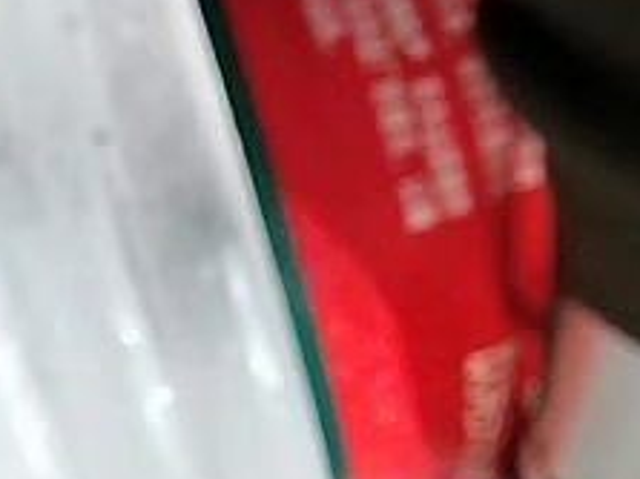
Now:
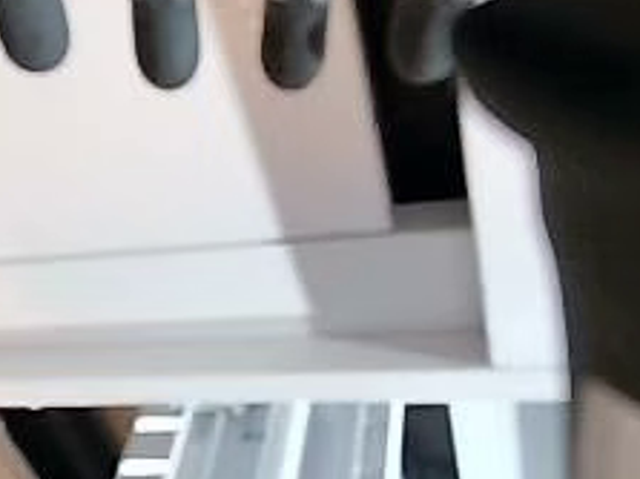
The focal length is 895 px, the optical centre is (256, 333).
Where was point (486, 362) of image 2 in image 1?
out of view
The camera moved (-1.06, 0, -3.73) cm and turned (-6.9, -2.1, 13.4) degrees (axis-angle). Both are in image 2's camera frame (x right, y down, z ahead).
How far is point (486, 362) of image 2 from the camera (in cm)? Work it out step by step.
Same point in image 1: out of view, so can't triangulate
Depth ≈ 34.3 cm
